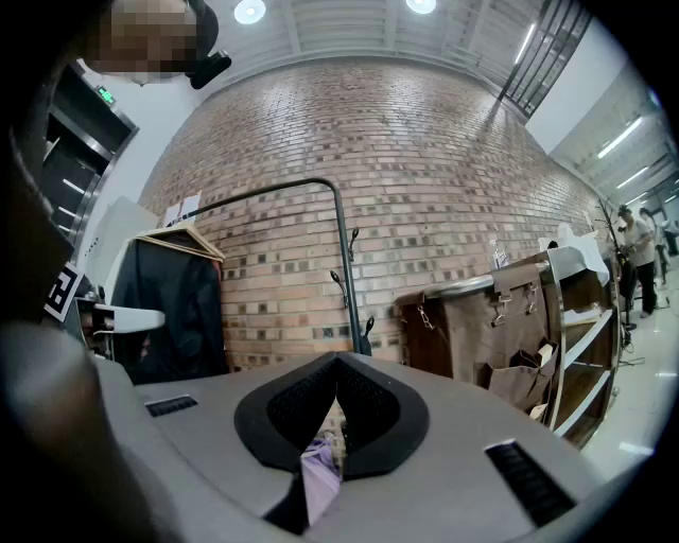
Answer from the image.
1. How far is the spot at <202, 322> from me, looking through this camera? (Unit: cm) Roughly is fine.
~58 cm.
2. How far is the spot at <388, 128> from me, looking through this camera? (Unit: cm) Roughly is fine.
~95 cm.
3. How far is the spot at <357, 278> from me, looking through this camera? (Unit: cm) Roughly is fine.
~72 cm.
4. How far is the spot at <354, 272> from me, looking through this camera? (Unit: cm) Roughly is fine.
~72 cm.
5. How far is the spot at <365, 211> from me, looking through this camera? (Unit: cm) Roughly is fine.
~79 cm.
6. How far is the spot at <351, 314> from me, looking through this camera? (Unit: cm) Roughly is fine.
~46 cm.
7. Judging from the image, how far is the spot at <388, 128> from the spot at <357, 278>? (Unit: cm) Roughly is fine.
~116 cm.
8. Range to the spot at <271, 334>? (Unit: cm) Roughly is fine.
~68 cm.
